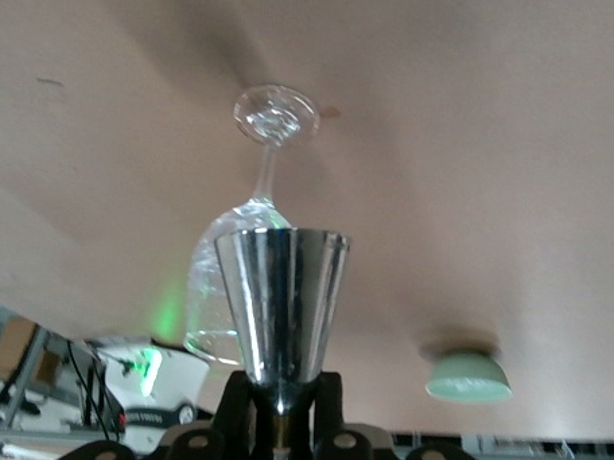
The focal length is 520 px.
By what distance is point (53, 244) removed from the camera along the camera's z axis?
2.188 feet

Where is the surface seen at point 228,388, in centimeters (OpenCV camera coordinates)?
(-2.2, 4.5, 15.0)

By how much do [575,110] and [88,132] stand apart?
40.3 cm

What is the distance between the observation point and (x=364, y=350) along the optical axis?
89.2 cm

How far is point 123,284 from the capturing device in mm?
757

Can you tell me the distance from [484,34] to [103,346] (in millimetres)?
927

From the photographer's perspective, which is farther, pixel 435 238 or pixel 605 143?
pixel 435 238

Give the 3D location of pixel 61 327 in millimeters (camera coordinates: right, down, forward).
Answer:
(-449, 178, 958)

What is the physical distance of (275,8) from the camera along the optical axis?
1.102ft

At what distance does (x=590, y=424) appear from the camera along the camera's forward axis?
1.168m

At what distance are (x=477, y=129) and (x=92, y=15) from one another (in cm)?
29.4

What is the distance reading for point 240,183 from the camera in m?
0.508

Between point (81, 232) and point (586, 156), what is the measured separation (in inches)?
21.47

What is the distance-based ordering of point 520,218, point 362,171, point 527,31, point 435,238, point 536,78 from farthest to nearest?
point 435,238 → point 520,218 → point 362,171 → point 536,78 → point 527,31

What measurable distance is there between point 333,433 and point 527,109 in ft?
1.099

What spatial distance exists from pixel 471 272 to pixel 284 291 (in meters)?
0.516

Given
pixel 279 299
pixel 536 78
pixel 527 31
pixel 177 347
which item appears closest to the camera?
pixel 279 299

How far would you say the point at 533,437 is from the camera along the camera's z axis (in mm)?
1358

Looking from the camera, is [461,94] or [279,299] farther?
[461,94]

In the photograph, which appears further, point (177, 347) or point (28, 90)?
point (177, 347)

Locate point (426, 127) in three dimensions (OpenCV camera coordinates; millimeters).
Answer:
(95, -82, 413)

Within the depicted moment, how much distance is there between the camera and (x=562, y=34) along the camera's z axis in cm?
32.7

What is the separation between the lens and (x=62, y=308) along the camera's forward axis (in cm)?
87.0
